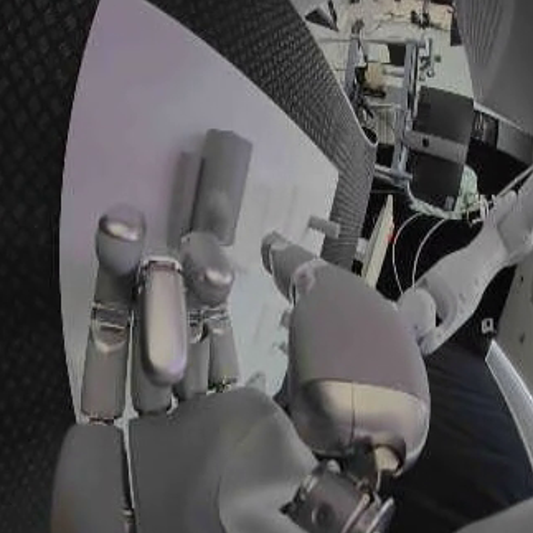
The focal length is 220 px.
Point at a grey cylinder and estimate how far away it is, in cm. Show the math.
Location: (225, 157)
Opposite edges: (200, 182), (243, 191)
Size in pixels = √((243 − 200)² + (191 − 182)²) = 44 px
Real size ≈ 2.9 cm
Depth = focal length × real size ÷ size in pixels = 220 × 2.9 ÷ 44 = 14.5 cm
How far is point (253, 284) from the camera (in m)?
0.240
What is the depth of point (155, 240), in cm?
13.8
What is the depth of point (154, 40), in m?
0.098
